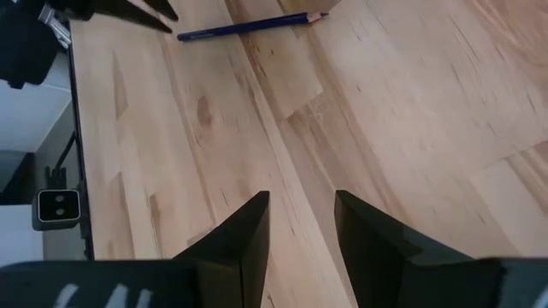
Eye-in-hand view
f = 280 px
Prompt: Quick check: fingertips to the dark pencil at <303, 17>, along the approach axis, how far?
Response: Looks like 0.133 m.

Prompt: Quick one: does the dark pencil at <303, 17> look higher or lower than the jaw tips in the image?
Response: In the image, the dark pencil at <303, 17> appears higher than the jaw tips.

